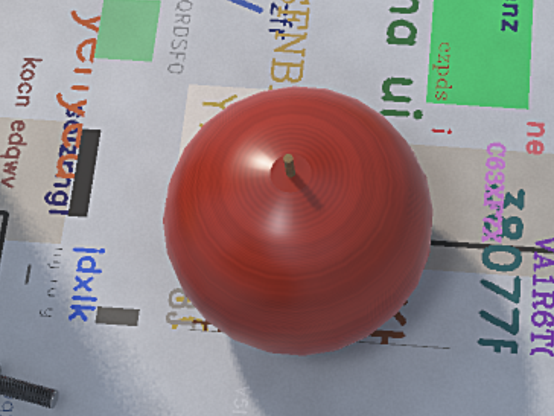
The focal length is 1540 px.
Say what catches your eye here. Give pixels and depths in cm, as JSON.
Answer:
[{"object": "bolt", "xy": [9, 387], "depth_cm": 46.3}]

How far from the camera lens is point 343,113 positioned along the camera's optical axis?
1.395ft

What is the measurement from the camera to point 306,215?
1.343 ft

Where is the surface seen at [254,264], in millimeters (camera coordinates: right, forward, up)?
(-6, 412, -15)

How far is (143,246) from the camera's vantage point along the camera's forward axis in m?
0.485

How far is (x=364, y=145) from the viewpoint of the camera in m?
0.420

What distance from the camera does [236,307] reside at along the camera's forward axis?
0.420 m

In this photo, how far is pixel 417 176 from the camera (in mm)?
431

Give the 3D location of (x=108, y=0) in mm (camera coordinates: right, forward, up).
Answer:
(-56, 518, 69)

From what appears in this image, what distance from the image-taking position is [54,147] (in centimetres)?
50.0

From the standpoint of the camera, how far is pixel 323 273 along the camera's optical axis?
411 millimetres

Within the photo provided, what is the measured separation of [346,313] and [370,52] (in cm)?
11.7
